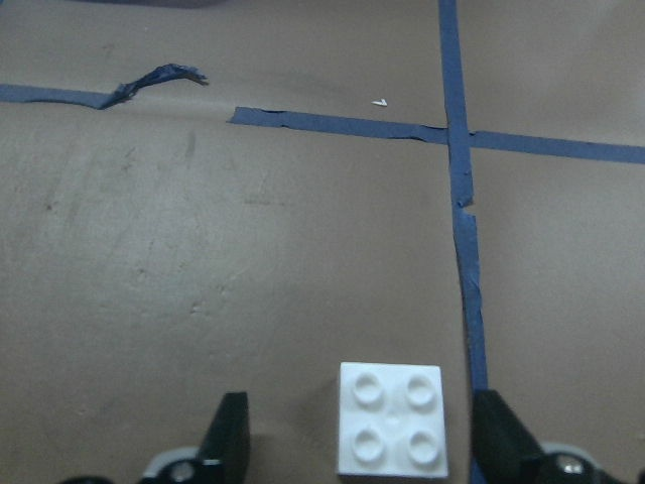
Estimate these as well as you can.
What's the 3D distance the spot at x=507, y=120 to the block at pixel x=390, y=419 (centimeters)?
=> Close to 15.6 centimeters.
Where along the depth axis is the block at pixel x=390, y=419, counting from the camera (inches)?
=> 5.5 inches from the camera.
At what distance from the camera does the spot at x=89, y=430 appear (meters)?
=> Estimated at 0.152 meters.
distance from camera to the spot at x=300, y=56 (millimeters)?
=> Estimated at 236 millimeters.
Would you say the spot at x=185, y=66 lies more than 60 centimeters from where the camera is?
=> no
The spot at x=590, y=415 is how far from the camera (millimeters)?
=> It's about 164 millimeters away.
